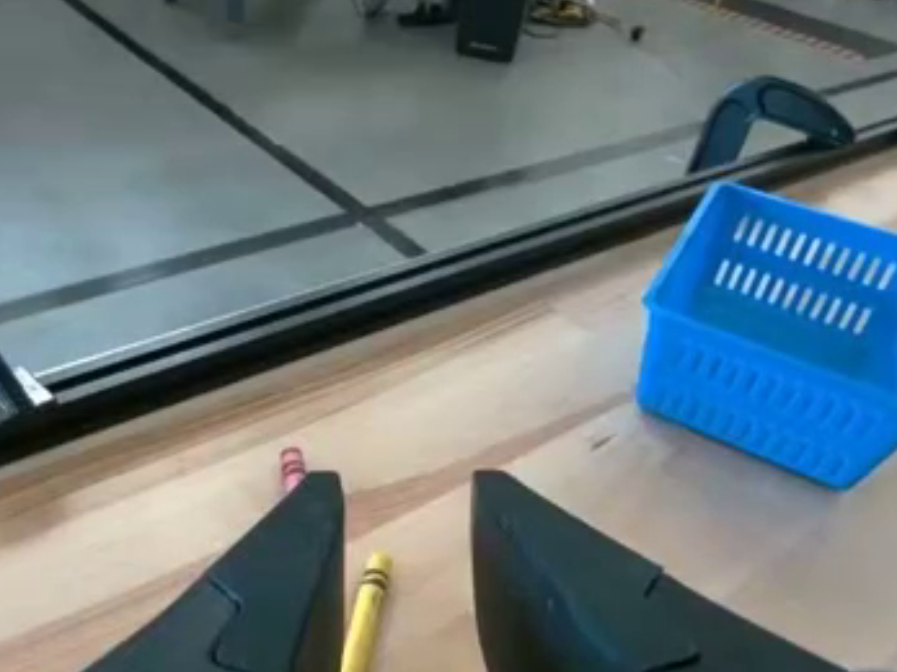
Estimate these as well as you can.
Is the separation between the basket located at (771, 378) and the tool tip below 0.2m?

no

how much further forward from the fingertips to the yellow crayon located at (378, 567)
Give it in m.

0.146m

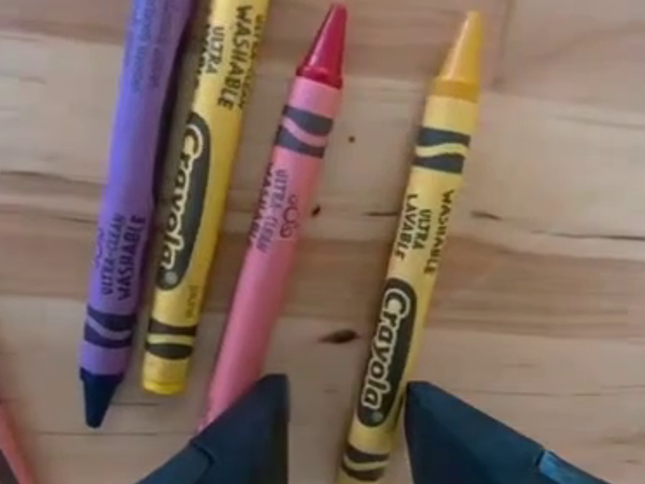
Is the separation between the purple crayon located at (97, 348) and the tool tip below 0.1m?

yes

